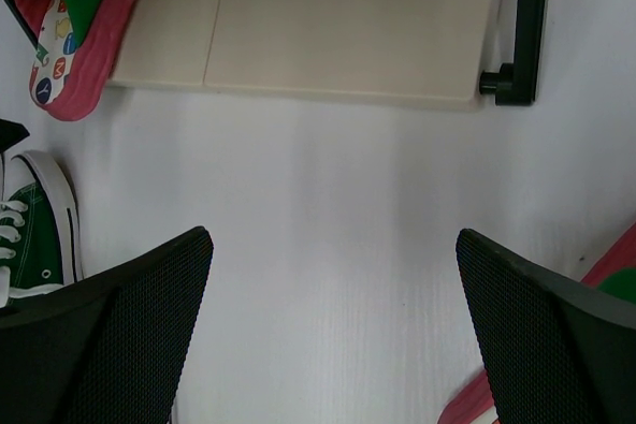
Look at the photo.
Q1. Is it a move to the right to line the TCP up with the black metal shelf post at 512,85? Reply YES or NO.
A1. YES

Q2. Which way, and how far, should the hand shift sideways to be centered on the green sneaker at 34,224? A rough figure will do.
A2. Estimate: 32 centimeters to the left.

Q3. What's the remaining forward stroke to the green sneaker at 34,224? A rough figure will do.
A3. 17 centimeters ahead.

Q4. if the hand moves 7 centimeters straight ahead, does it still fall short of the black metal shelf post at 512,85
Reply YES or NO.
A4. YES

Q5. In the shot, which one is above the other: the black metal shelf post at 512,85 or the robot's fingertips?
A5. In the shot, the black metal shelf post at 512,85 is above the robot's fingertips.

